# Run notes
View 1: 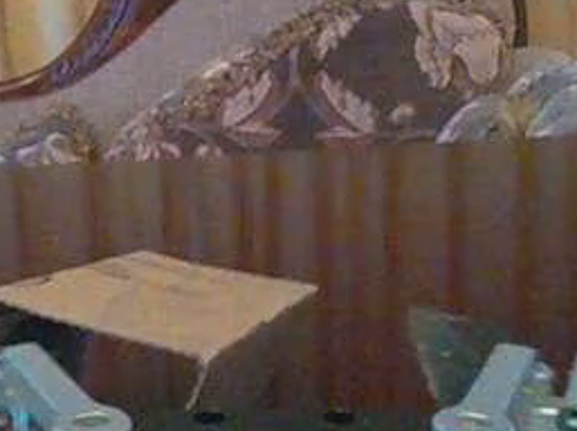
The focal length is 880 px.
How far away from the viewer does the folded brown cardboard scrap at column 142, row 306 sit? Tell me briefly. Maybe 0.31 meters.
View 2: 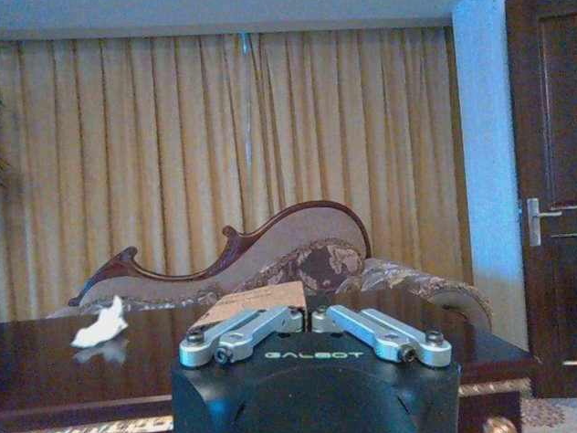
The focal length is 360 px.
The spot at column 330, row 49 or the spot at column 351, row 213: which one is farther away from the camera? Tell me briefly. Looks like the spot at column 330, row 49.
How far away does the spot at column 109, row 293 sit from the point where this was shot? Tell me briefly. It's about 1.90 meters away.
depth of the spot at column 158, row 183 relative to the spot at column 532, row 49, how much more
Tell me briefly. Roughly 0.71 meters farther from the camera.
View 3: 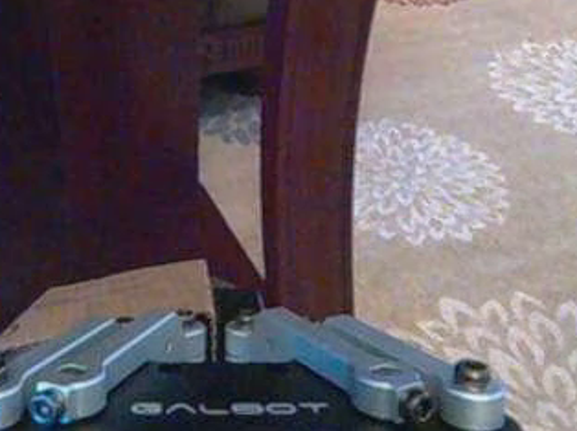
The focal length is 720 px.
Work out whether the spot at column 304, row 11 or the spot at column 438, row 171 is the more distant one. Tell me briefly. The spot at column 438, row 171 sits farther back.
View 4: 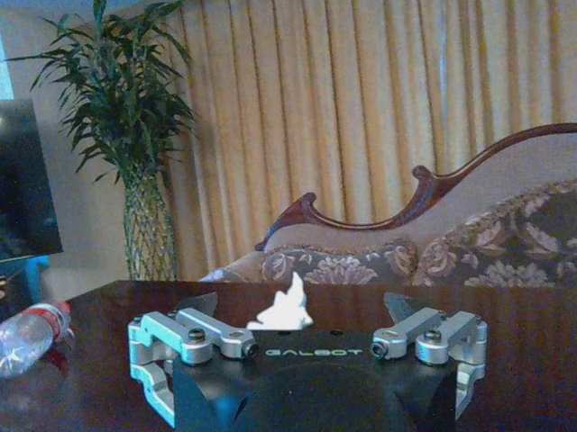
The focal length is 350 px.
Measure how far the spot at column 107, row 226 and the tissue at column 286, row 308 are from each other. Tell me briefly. 2.76 meters
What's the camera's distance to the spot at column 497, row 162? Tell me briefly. It's 1.50 meters away.
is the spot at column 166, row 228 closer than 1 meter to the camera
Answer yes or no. No.
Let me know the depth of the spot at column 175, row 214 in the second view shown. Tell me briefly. The depth is 2.53 meters.
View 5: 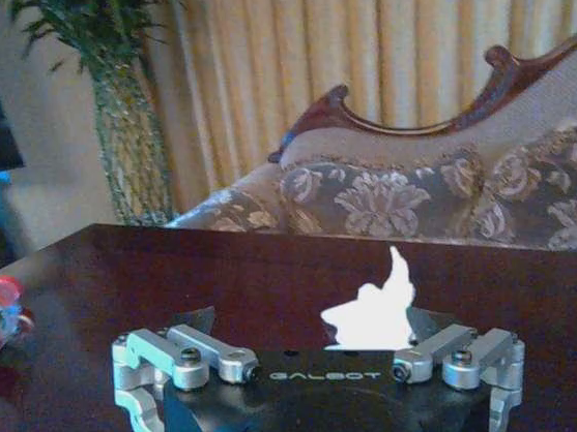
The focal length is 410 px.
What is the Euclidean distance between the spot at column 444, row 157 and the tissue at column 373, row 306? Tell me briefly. It comes to 1.18 meters.
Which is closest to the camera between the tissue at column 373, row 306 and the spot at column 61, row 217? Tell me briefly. Should be the tissue at column 373, row 306.
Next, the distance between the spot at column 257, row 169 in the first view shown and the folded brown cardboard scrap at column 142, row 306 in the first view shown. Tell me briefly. Close to 0.20 meters.
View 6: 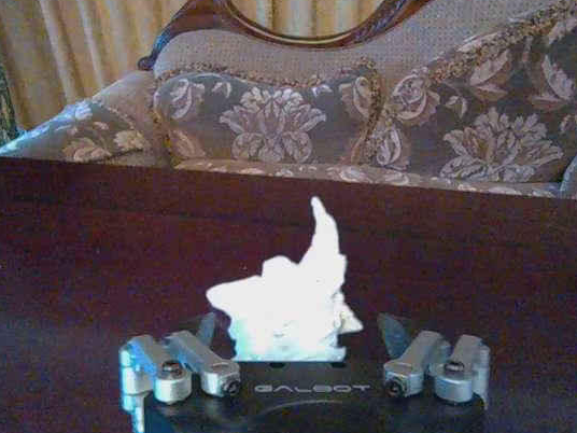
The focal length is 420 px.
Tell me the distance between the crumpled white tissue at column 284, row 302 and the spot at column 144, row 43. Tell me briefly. About 2.18 meters apart.
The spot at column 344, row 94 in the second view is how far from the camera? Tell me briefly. That's 2.67 meters.
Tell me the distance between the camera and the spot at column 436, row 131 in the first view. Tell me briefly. 1.44 meters or so.
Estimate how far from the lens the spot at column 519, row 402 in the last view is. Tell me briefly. Looks like 0.20 meters.
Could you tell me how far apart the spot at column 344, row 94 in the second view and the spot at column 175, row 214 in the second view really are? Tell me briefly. They're about 1.53 meters apart.
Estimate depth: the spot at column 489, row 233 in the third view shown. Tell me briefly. It's roughly 1.10 meters from the lens.
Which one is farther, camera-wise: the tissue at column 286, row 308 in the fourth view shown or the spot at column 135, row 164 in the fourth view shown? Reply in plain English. Farther: the spot at column 135, row 164 in the fourth view shown
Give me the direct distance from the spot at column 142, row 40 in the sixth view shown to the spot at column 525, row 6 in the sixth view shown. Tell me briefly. About 1.65 meters, straight-line.
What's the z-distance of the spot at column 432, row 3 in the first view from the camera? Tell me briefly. Roughly 1.46 meters from the viewpoint.
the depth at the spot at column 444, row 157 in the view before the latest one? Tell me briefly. Depth: 1.37 meters.
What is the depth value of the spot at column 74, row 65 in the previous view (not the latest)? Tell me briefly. Looks like 2.47 meters.
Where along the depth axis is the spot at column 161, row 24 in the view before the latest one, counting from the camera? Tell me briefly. That's 2.29 meters.
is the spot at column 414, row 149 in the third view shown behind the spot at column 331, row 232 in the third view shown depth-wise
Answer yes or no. Yes.
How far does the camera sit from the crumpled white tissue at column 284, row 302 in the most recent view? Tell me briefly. The depth is 0.21 meters.
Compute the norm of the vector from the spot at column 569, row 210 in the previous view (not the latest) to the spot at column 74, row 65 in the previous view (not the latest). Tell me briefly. Looks like 2.64 meters.
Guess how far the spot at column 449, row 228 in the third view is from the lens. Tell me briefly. Roughly 1.10 meters from the viewpoint.
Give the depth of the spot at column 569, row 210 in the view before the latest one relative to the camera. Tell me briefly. 1.13 meters or so.
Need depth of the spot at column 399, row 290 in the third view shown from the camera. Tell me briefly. Estimated at 0.99 meters.
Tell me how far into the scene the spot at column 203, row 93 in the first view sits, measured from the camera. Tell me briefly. Somewhere near 1.47 meters.
